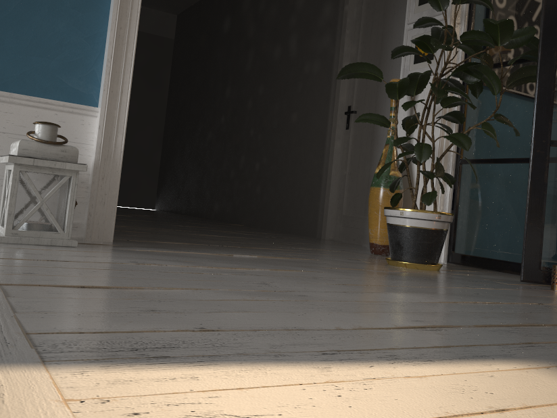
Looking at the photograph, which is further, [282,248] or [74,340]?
[282,248]

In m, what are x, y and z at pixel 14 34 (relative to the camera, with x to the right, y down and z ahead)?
(-1.12, -0.74, 2.50)

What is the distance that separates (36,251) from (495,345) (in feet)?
4.97

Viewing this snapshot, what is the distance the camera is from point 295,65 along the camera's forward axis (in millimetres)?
5790

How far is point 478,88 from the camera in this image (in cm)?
325

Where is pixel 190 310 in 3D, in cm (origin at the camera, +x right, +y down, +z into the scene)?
(-19, 21, 129)

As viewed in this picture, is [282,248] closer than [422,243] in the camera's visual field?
No

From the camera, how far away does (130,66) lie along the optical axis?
2.72 meters

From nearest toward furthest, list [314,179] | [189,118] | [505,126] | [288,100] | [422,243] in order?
[422,243] < [505,126] < [314,179] < [288,100] < [189,118]

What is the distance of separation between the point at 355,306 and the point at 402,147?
68.6 inches

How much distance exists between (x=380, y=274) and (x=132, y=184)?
688 centimetres

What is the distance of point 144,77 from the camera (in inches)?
349

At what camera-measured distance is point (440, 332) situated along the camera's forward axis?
1.34m

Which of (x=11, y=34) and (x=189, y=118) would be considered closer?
(x=11, y=34)

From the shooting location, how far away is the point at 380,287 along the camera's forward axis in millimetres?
2080

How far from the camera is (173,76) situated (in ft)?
29.2

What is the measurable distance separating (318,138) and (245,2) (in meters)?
2.52

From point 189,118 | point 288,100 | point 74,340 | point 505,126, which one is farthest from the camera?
point 189,118

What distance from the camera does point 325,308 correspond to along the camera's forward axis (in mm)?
1489

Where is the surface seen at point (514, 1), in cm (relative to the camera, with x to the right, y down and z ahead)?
(140, -123, 346)

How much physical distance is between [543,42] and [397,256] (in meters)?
1.23

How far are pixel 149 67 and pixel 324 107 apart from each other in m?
4.46

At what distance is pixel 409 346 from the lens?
45.4 inches
